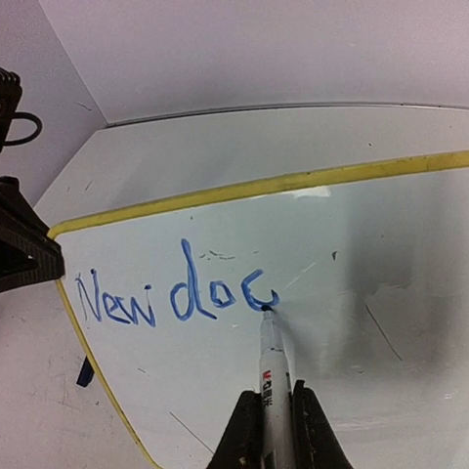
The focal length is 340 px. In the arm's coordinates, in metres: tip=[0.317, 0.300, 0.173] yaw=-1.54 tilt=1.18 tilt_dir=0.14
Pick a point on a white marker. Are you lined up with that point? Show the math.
White marker: pixel (278, 456)
Going straight down, the gripper lands at: (335, 447)
Gap right in the image ≈ 0.005 m (measured in the arm's xy plane; from this camera angle, the point appears left of the landing spot)
Gap up in the image ≈ -0.017 m
Image right, in the arm's axes = (cos(yaw), sin(yaw)) = (cos(-1.54), sin(-1.54)) = (0.031, -1.000)
Image up, in the arm's axes = (-sin(yaw), cos(yaw)) = (1.000, 0.031)
Move = gap right · image right + gap up · image up = 0.005 · (0.031, -1.000) + (-0.017) · (1.000, 0.031) = (-0.017, -0.006) m
New position = tip + move = (0.317, 0.300) + (-0.017, -0.006) = (0.300, 0.294) m
Length of the move = √((-0.017)² + (-0.006)²) = 0.018 m
Lined up (within 0.02 m)? 0.018 < 0.02, so yes
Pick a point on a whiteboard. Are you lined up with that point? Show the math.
Whiteboard: pixel (431, 293)
Going straight down, the gripper lands at: (335, 447)
Gap right in the image ≈ 0.057 m
Gap up in the image ≈ 0.042 m
Image right, in the arm's axes = (cos(yaw), sin(yaw)) = (cos(-1.54), sin(-1.54)) = (0.031, -1.000)
Image up, in the arm's axes = (-sin(yaw), cos(yaw)) = (1.000, 0.031)
Move = gap right · image right + gap up · image up = 0.057 · (0.031, -1.000) + 0.042 · (1.000, 0.031) = (0.044, -0.056) m
New position = tip + move = (0.317, 0.300) + (0.044, -0.056) = (0.361, 0.244) m
Length of the move = √(0.044² + (-0.056)²) = 0.071 m
Lined up (within 0.02 m)? 0.071 ≥ 0.02, so no
